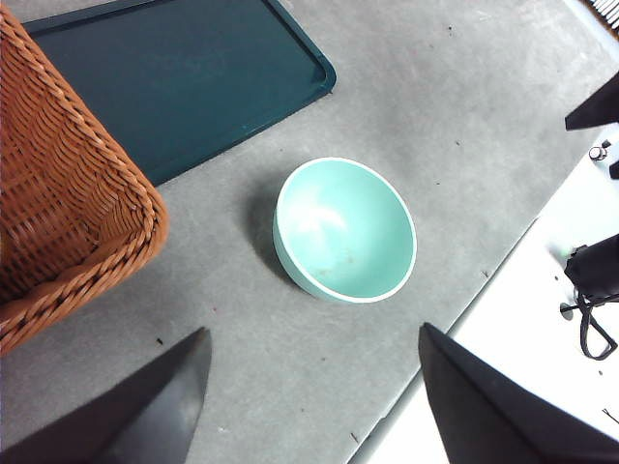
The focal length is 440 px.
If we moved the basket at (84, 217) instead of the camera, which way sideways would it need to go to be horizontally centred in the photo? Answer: right
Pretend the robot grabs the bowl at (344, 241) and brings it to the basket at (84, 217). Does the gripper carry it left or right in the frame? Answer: left
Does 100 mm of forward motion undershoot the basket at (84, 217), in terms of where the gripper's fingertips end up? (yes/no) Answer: yes
